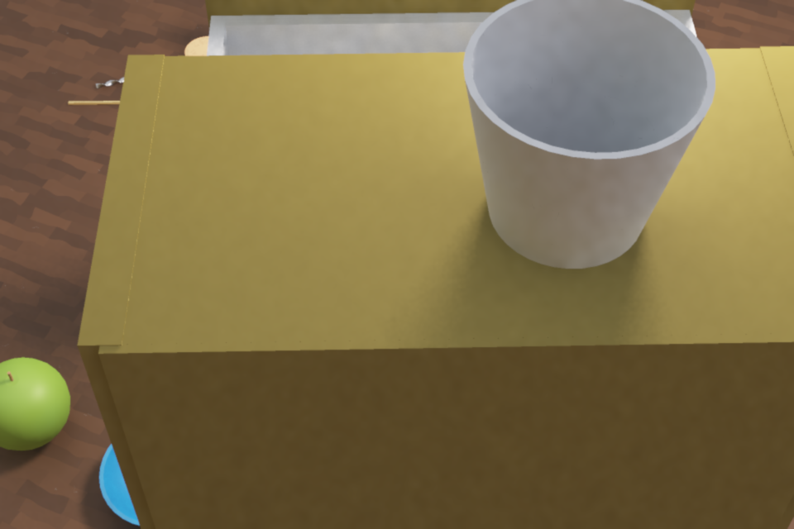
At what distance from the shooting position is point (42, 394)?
948 millimetres

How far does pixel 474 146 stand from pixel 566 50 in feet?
0.205

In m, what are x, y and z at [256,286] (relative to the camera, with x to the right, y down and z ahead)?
(-0.055, 0.009, 0.479)

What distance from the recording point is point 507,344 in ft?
1.515

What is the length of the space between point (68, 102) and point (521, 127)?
0.832 metres

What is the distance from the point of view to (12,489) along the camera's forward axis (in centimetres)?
96.4

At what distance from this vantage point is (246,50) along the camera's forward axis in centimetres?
65.9

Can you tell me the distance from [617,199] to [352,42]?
10.09 inches

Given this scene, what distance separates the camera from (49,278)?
109.8 centimetres

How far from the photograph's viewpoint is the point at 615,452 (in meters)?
0.524

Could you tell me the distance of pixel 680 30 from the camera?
18.10 inches

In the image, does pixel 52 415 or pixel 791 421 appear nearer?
pixel 791 421

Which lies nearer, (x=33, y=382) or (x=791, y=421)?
(x=791, y=421)

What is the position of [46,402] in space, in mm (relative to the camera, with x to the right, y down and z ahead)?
(-271, 107, 949)

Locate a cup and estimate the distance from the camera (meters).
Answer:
(585, 105), 0.504 meters

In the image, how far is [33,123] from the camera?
1222 mm

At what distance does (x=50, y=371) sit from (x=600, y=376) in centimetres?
60.4

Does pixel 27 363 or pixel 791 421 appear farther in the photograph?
pixel 27 363
